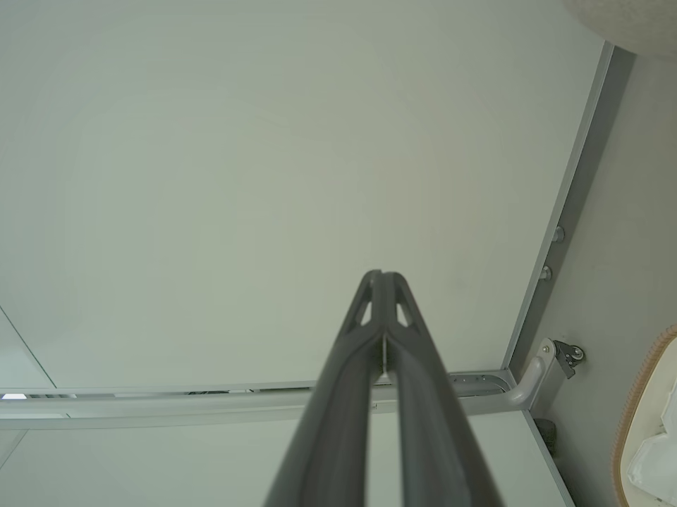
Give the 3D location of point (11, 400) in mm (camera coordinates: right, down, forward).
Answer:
(-736, 332, 812)

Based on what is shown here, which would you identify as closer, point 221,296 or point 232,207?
point 232,207

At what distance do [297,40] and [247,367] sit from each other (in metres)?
0.69

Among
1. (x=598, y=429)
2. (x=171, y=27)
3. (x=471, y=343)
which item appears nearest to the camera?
(x=171, y=27)

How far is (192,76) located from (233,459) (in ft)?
2.30

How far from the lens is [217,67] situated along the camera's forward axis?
52.5 centimetres

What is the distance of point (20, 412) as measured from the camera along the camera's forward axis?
2.607ft

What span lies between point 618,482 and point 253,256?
661 millimetres

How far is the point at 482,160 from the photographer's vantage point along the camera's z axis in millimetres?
590

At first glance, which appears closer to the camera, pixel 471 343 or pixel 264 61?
pixel 264 61

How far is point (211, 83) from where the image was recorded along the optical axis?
53.7 cm

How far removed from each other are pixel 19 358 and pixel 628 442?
114.0 centimetres

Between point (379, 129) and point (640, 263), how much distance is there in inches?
19.03

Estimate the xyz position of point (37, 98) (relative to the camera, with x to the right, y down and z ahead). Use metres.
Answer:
(-0.448, -0.232, 0.535)

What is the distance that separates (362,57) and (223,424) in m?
0.77

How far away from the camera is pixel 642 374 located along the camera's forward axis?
355mm

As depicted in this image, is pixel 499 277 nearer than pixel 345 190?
No

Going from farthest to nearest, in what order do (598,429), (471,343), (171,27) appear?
(471,343), (598,429), (171,27)

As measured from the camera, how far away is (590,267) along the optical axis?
633 mm

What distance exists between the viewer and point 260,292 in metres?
0.73

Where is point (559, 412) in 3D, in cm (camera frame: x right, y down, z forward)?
(50.6, 36.8, 74.0)

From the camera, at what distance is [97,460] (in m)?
0.71

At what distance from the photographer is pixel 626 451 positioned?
388 millimetres
